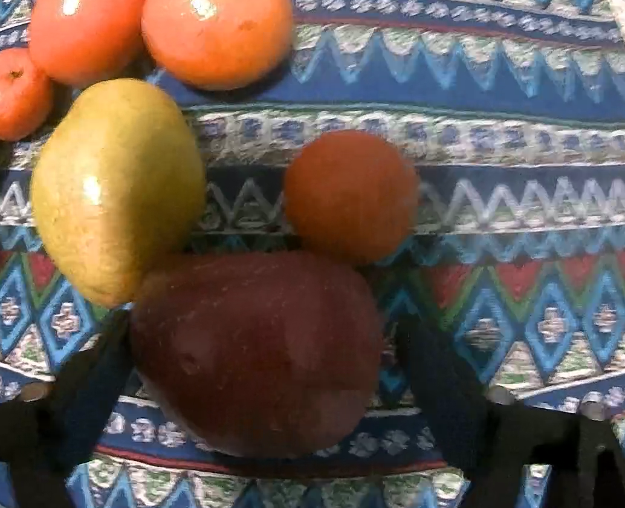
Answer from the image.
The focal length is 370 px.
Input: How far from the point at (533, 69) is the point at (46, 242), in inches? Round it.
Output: around 9in
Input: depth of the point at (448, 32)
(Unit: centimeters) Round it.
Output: around 16cm
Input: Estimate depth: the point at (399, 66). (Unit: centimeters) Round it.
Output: around 16cm
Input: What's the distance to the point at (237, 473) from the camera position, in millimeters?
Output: around 127mm
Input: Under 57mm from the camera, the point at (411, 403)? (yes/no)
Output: no
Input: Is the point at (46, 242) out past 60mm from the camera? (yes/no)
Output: yes
